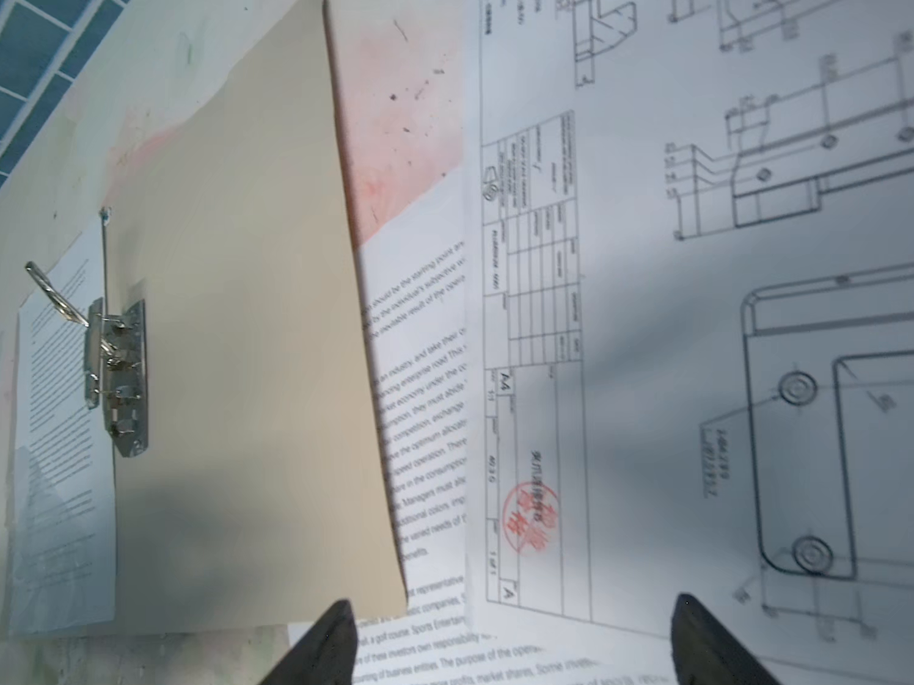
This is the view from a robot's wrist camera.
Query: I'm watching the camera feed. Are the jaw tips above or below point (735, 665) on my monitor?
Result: Above
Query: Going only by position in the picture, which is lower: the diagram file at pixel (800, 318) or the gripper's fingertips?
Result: The gripper's fingertips
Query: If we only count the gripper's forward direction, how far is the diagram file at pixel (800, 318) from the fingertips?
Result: 4.5 cm
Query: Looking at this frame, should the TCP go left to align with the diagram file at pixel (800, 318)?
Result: Nope
